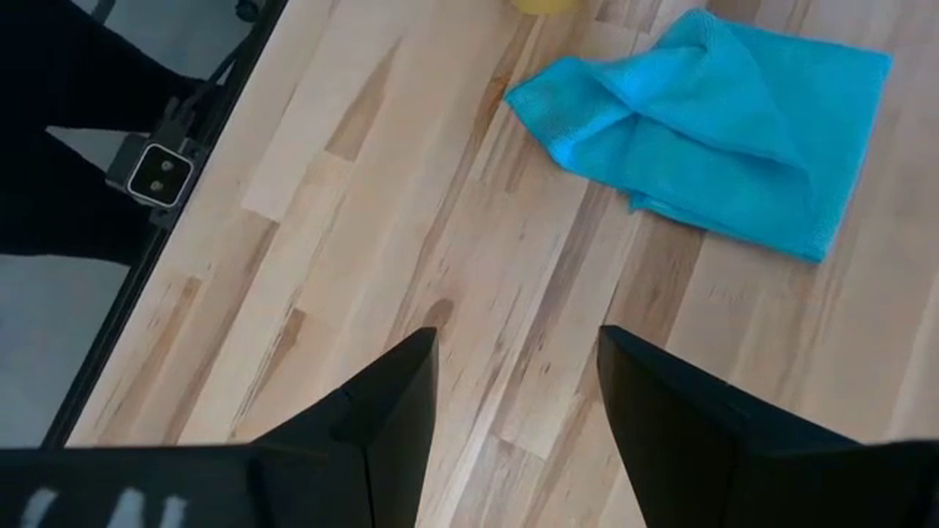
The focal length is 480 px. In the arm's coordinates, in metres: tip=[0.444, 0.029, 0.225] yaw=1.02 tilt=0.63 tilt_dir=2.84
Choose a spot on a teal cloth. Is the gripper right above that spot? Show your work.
Teal cloth: pixel (719, 123)
Going straight down, the gripper lands at: (555, 371)
Error right in the picture ≈ 0.116 m
Error up in the picture ≈ 0.161 m
Picture right, in the arm's axes = (cos(yaw), sin(yaw)) = (cos(1.02), sin(1.02)) = (0.523, 0.852)
Picture up, in the arm's axes = (-sin(yaw), cos(yaw)) = (-0.852, 0.523)
Move = error right * picture right + error up * picture up = 0.116 * (0.523, 0.852) + 0.161 * (-0.852, 0.523) = (-0.077, 0.183) m
Goal = tip + move = (0.444, 0.029) + (-0.077, 0.183) = (0.367, 0.212) m
Distance to move = sqrt((-0.077)^2 + 0.183^2) = 0.199 m
Lined up (within 0.02 m)? 0.199 >= 0.02, so no
